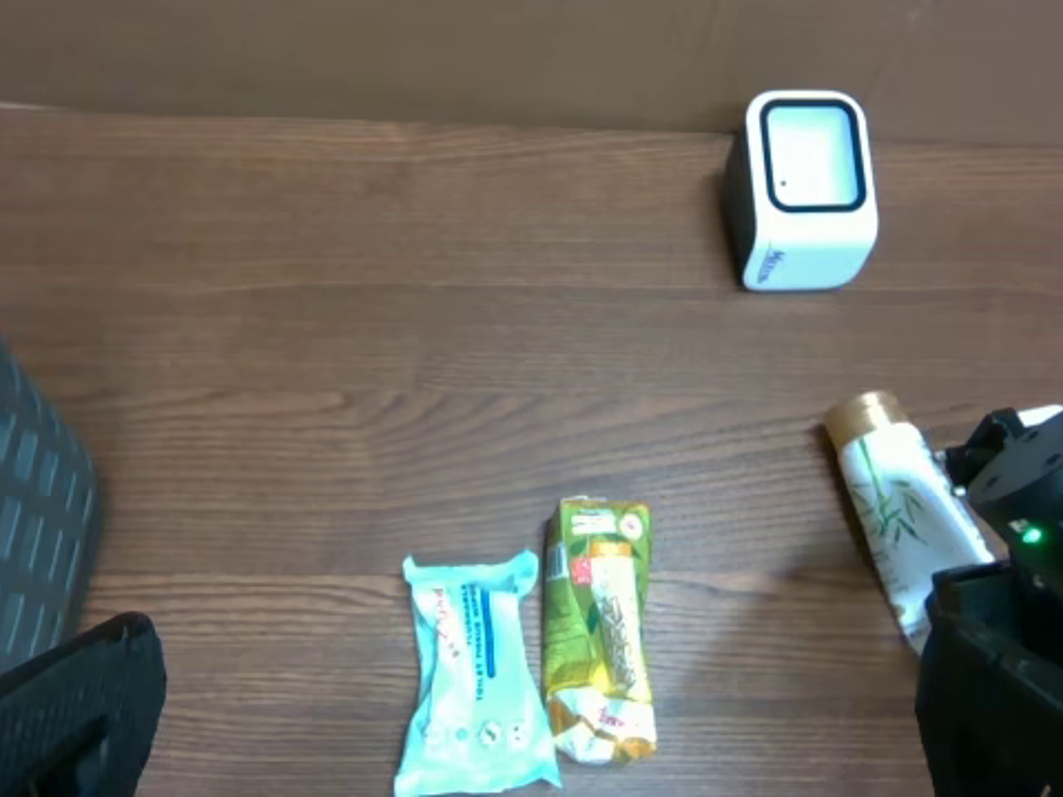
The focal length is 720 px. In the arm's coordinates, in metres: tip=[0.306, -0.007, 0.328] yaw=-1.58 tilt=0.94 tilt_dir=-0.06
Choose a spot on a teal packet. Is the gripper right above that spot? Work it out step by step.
Teal packet: pixel (477, 751)
Where the gripper would land: (477, 742)
Gap right in the image ≈ 0.000 m
Gap up in the image ≈ -0.004 m
Image right, in the arm's axes = (cos(yaw), sin(yaw)) = (cos(-1.58), sin(-1.58)) = (-0.009, -1.000)
Image up, in the arm's axes = (-sin(yaw), cos(yaw)) = (1.000, -0.009)
Move = gap right × image right + gap up × image up = 0.000 × (-0.009, -1.000) + (-0.004) × (1.000, -0.009) = (-0.004, 0.000) m
Goal = tip + move = (0.306, -0.007) + (-0.004, 0.000) = (0.302, -0.007) m
Length of the move = √((-0.004)² + 0.000²) = 0.004 m
Lined up (within 0.02 m)? 0.004 < 0.02, so yes
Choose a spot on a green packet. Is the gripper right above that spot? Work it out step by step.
Green packet: pixel (601, 530)
Where the gripper would land: (477, 742)
Gap right in the image ≈ 0.063 m
Gap up in the image ≈ 0.108 m
Image right, in the arm's axes = (cos(yaw), sin(yaw)) = (cos(-1.58), sin(-1.58)) = (-0.009, -1.000)
Image up, in the arm's axes = (-sin(yaw), cos(yaw)) = (1.000, -0.009)
Move = gap right × image right + gap up × image up = 0.063 × (-0.009, -1.000) + 0.108 × (1.000, -0.009) = (0.107, -0.064) m
Goal = tip + move = (0.306, -0.007) + (0.107, -0.064) = (0.413, -0.071) m
Length of the move = √(0.107² + (-0.064)²) = 0.125 m
Lined up (within 0.02 m)? 0.125 ≥ 0.02, so no
